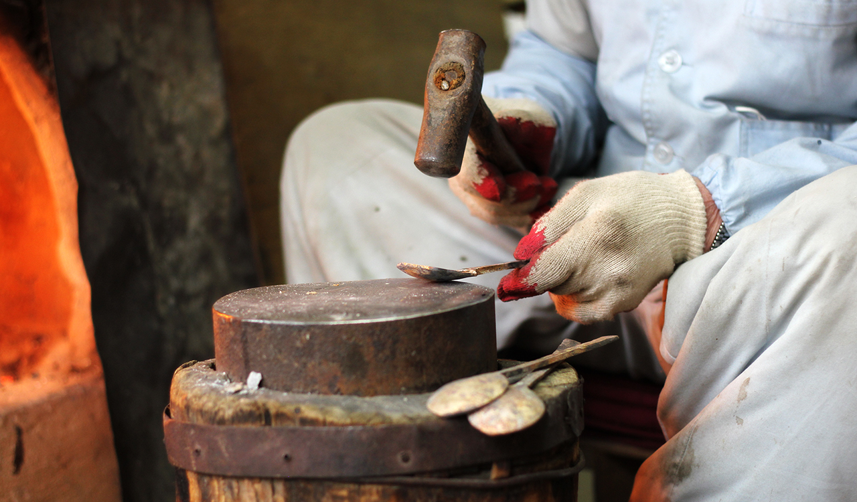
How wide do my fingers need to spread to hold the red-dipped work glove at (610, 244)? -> Maybe 12.0 cm.
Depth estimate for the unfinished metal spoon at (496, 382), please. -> The unfinished metal spoon at (496, 382) sits about 67.9 cm away.
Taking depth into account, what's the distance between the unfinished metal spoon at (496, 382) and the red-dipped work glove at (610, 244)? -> Roughly 22.4 cm.
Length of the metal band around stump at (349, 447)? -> 28.0 cm, roughly.
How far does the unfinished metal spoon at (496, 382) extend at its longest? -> It's 13.9 cm long.
